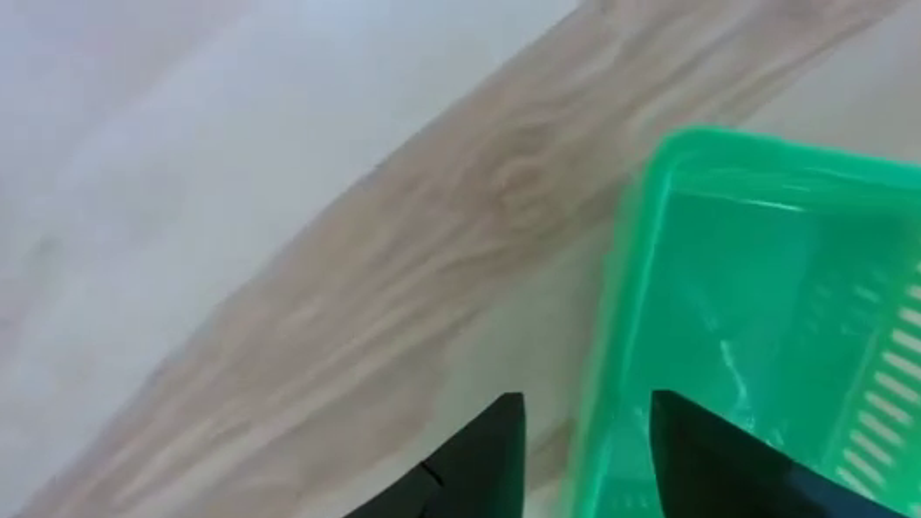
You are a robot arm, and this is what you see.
After going 1.9 inches forward, am I still short of the green basket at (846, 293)? True or false?
true
Across and up/down, how far is the green basket from where the TCP is pointing? Round it.
3 inches right, then 0 inches up
